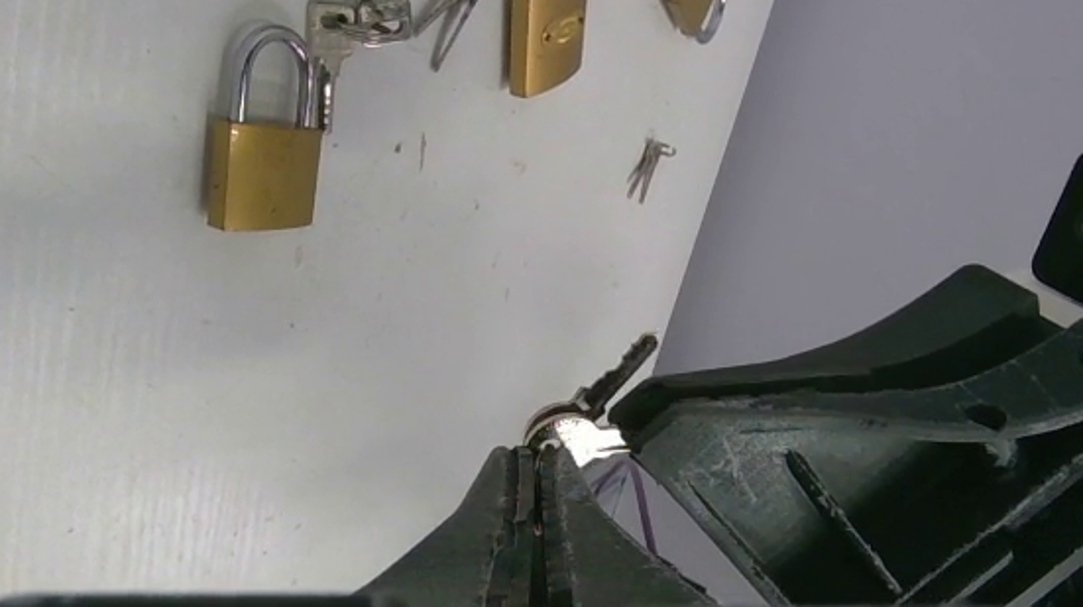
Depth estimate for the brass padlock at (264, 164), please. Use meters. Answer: 0.225
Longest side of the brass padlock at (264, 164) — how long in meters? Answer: 0.058
